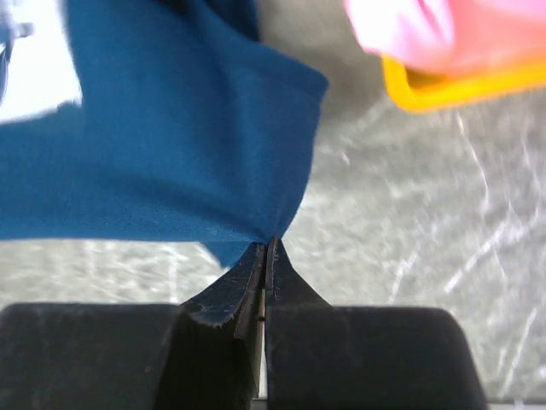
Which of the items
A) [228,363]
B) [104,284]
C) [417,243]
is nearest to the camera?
[228,363]

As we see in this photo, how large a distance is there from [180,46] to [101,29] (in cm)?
5.9

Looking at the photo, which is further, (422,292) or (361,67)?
(422,292)

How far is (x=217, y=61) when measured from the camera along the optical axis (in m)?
0.251

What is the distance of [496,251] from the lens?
0.288 metres

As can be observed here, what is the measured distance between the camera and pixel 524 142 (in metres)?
0.252

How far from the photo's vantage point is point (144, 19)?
24.4 centimetres

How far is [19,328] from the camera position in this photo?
0.033 metres

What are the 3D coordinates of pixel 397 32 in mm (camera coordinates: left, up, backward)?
(-63, 91, -178)

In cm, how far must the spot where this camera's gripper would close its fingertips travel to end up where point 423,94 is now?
13.3

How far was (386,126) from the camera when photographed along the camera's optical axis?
0.269 meters

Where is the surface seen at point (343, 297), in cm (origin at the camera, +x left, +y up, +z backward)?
(-6.4, -9.5, -33.7)

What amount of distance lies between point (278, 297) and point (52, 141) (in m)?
0.283

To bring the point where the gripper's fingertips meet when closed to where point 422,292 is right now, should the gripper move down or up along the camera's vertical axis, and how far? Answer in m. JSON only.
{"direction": "down", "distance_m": 0.066}

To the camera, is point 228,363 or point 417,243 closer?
point 228,363

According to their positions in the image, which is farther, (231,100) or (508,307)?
(508,307)

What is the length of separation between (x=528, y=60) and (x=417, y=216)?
13.6 centimetres

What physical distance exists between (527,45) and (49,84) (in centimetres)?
34.6

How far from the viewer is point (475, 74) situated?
19.8 cm

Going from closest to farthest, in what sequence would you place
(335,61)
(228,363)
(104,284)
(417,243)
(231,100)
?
(228,363) < (231,100) < (335,61) < (417,243) < (104,284)

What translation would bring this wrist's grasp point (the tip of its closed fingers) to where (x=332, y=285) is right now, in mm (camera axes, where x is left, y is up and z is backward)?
(-58, -64, -185)

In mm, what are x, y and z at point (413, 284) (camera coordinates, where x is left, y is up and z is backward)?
(-126, -76, -315)

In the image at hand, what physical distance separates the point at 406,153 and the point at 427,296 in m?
0.142

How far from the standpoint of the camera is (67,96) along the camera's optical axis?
0.271m

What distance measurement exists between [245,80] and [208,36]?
0.053m

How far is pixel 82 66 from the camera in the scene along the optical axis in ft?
0.850

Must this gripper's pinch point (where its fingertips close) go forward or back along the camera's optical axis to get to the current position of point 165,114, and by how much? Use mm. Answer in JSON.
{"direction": "forward", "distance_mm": 98}
